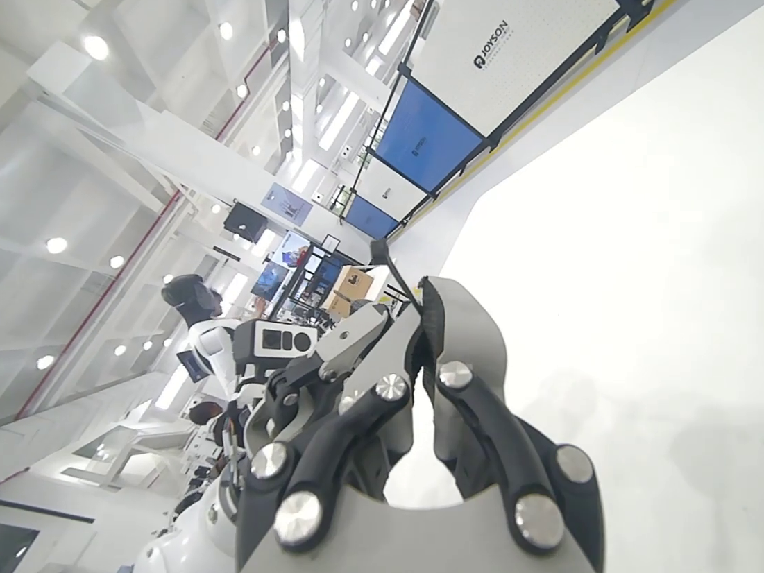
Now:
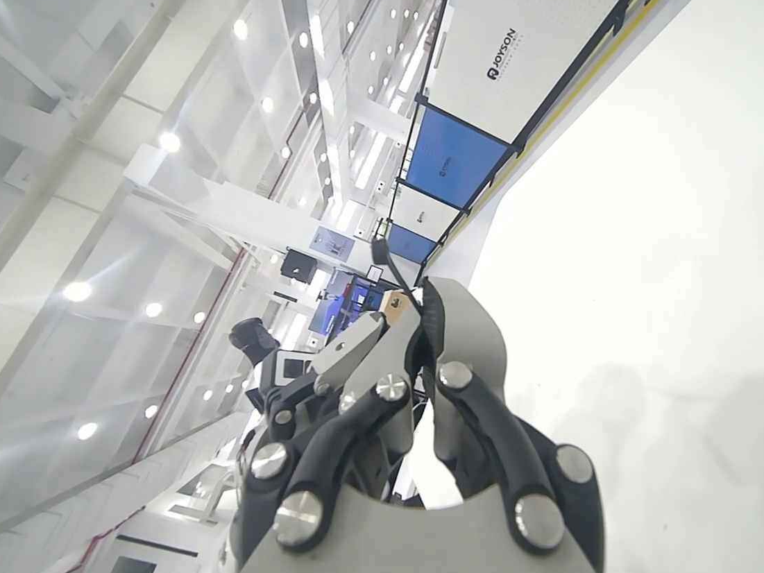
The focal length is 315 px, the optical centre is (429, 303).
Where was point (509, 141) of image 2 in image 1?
[485, 134]
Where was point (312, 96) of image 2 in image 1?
[280, 33]
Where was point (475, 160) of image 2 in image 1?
[449, 146]
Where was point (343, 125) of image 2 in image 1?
[313, 75]
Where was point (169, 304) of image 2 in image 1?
[78, 242]
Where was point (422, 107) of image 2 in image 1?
[403, 78]
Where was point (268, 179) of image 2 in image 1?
[217, 117]
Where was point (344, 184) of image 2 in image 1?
[306, 141]
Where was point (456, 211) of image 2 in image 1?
[424, 193]
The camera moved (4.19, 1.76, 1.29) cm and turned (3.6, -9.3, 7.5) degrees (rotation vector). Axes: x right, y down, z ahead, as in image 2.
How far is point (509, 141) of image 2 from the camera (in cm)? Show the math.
Same point in image 1: (485, 134)
Lens distortion: small
Without the rotation = (485, 134) rotated by (-3.6, 9.3, -7.5) degrees = (515, 144)
Parallax in x = 515 - 509 = 6 px, too small to triangulate
Depth ≈ 289.9 cm
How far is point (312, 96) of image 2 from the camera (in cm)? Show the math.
Same point in image 1: (280, 33)
Lens distortion: small
Without the rotation = (280, 33) rotated by (-3.6, 9.3, -7.5) degrees = (315, 97)
Parallax in x = 315 - 312 = 3 px, too small to triangulate
Depth ≈ 523.3 cm
